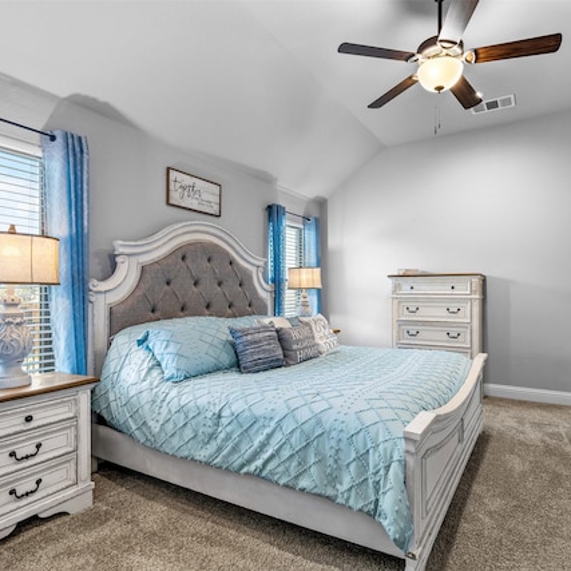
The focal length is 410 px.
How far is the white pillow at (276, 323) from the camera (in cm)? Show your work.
Endpoints: (257, 321), (291, 323)
Physical size ≈ 25.5 cm
Size in the image = √((291 − 257)² + (323 − 321)²) = 34 px
Depth = focal length × physical size ÷ size in the image = 410 × 25.5 ÷ 34 = 307.5 cm
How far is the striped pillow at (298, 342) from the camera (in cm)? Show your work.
Endpoints: (291, 326), (302, 362)
Physical size ≈ 26.6 cm
Size in the image = √((302 − 291)² + (362 − 326)²) = 38 px
Depth = focal length × physical size ÷ size in the image = 410 × 26.6 ÷ 38 = 287.0 cm
